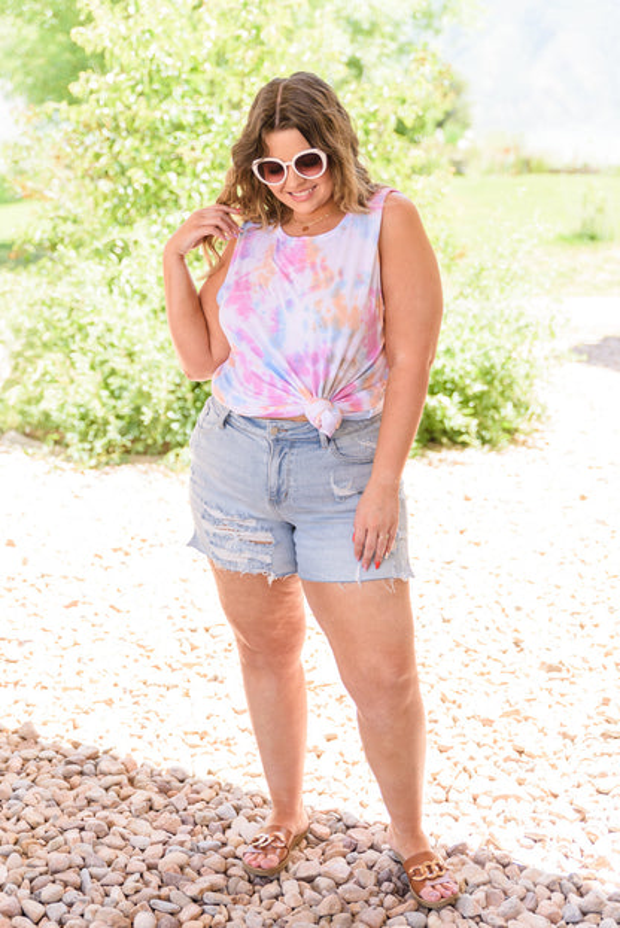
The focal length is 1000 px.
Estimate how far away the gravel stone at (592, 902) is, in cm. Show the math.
Edge pixels: (579, 903), (605, 903)
Actual size ≈ 5.6 cm
Size in pixels = 605 - 579 = 26 px
Depth = focal length × actual size / size in pixels = 1000 × 5.6 / 26 = 215.4 cm
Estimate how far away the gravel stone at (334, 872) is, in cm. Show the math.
Edge pixels: (321, 870), (350, 870)
Actual size ≈ 6.6 cm
Size in pixels = 350 - 321 = 29 px
Depth = focal length × actual size / size in pixels = 1000 × 6.6 / 29 = 227.6 cm
